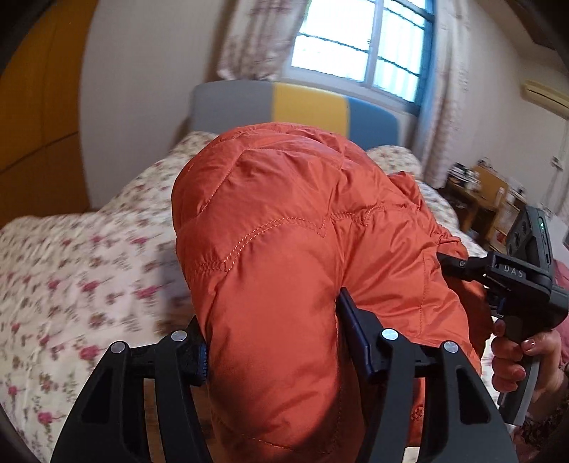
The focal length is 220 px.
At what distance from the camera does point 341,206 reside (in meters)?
0.116

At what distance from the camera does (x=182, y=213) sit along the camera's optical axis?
11.6 centimetres

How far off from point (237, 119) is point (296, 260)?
0.948 meters

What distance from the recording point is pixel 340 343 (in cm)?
8.3

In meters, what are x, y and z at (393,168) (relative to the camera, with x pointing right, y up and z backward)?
(0.578, 0.369, -1.027)

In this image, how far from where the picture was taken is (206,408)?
0.129 meters

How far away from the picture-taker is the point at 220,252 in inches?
3.36

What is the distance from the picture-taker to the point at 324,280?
8.7 cm

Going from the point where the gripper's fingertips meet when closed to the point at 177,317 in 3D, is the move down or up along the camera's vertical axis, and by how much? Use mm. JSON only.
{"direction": "down", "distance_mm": 49}

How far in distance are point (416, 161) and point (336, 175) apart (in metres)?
1.204

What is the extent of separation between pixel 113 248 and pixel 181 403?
0.324 meters

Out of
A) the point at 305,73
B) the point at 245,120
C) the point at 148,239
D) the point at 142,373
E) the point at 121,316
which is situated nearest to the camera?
the point at 142,373

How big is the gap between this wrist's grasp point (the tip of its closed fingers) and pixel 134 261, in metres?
0.247

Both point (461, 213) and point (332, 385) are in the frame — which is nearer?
point (332, 385)

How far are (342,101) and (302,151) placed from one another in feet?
3.465

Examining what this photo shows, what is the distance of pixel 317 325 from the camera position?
0.076 m

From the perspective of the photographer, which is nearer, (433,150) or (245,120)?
(245,120)

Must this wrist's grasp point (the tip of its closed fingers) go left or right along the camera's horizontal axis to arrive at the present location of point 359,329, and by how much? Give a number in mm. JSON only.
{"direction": "right", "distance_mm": 30}

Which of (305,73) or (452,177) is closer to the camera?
(305,73)

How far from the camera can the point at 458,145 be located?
1337 mm

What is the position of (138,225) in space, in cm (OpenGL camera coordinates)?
(-25.6, 2.3, -32.2)

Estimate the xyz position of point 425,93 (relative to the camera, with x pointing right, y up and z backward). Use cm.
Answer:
(100.3, 103.0, -106.2)

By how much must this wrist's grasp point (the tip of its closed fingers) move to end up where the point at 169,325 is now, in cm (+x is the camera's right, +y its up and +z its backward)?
(-11.7, -5.5, -6.0)

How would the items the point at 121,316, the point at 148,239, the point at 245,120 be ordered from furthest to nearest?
the point at 245,120 > the point at 148,239 > the point at 121,316

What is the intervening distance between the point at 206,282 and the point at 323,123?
1037mm

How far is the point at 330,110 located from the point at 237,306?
1.087 metres

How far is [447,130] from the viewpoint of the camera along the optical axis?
1018mm
